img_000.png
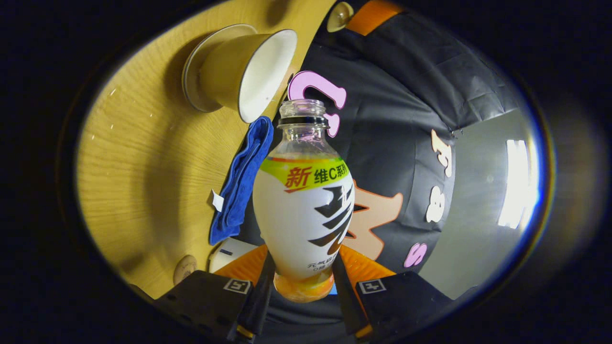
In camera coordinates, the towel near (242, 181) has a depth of 372 mm.
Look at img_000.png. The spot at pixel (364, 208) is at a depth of 596 mm.
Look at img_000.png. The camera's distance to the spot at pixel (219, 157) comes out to 253 mm.
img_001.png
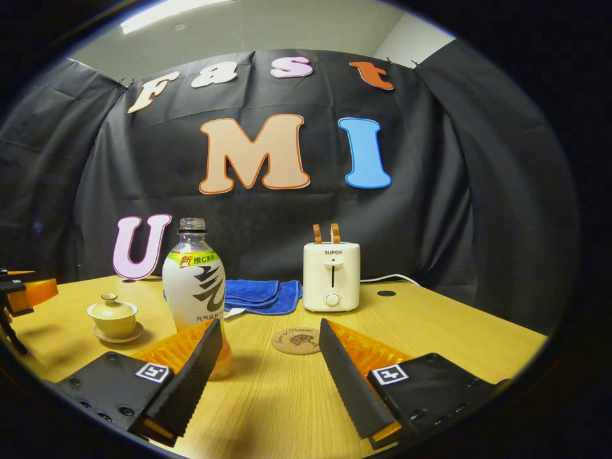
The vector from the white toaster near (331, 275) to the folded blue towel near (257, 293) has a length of 213 mm.
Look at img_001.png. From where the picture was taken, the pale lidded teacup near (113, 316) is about 163 mm away.
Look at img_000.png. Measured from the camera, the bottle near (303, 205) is 68 mm away.
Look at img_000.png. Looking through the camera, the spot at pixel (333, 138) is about 670 mm away.
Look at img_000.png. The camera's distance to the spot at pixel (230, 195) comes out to 333 mm.
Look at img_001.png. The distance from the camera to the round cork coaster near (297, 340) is 294 mm.
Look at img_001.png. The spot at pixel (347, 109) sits 757 mm from the camera.
